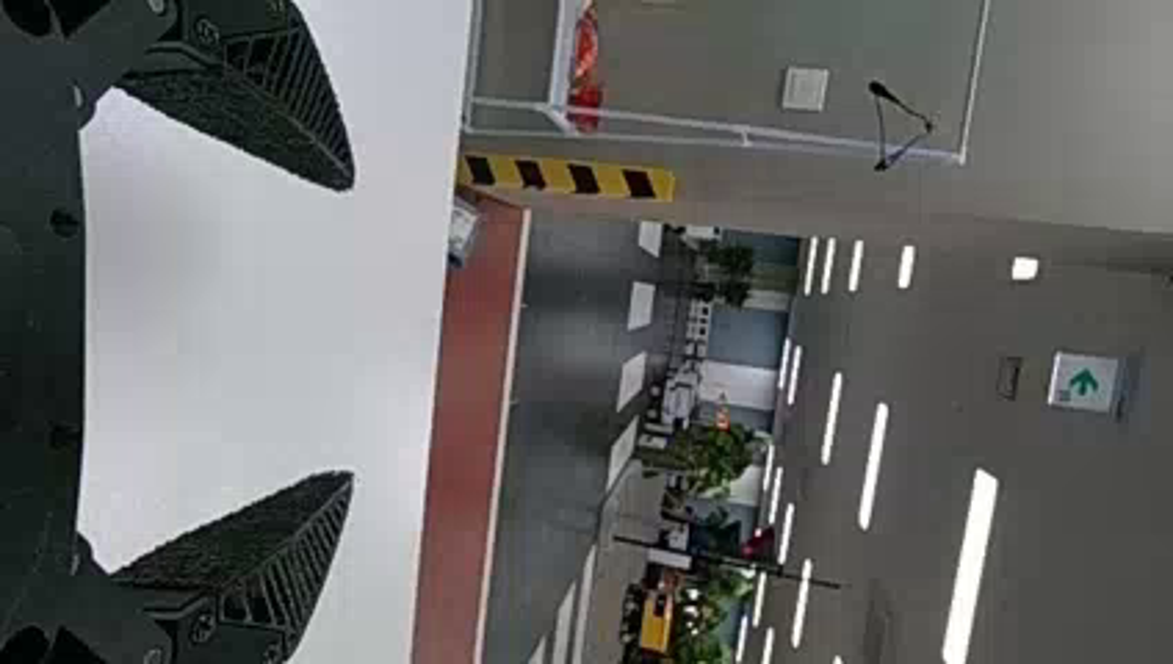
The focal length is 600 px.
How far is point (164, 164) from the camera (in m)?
0.223
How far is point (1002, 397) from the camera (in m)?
3.410
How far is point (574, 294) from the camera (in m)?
4.216
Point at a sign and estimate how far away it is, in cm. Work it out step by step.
Pixel: (1085, 374)
Edges: (1082, 408), (1088, 358)
Span in the image = sqrt((1088 - 1082)^2 + (408 - 358)^2) = 50 px
Real span ≈ 20.8 cm
Distance from the camera = focal length * real span / span in the image = 600 * 20.8 / 50 = 249.6 cm
